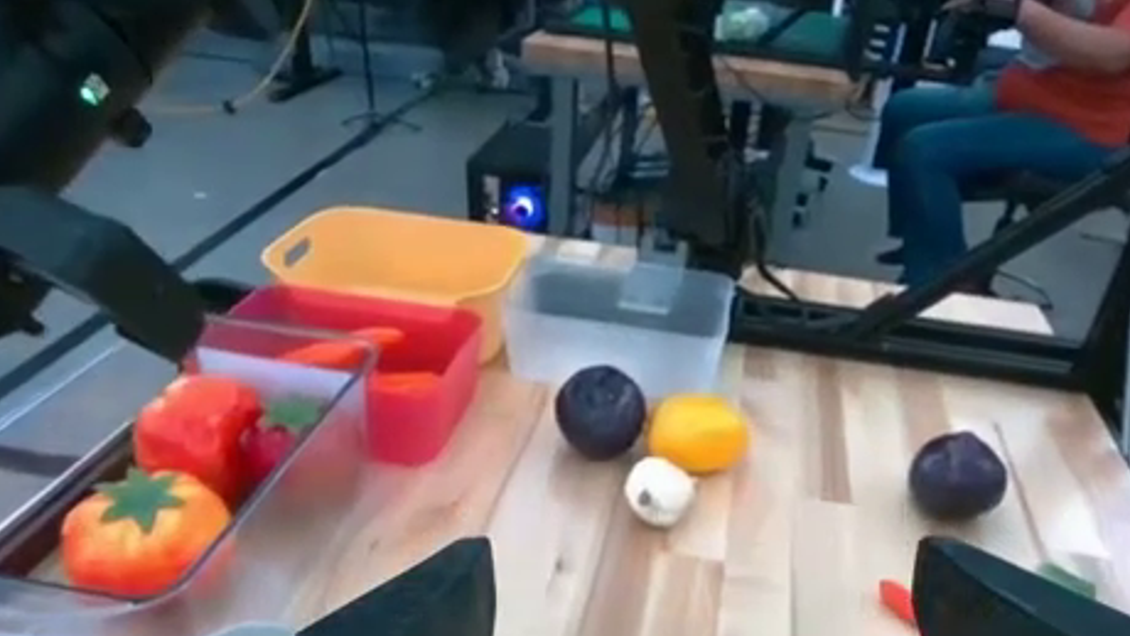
what is distance of the garlic to the camera
(in mm) 523 millimeters
Set the gripper width for the garlic: how wide is it? (in mm) 44 millimeters
depth from camera for the orange pepper located at (332,354)
(in mm) 521 millimeters
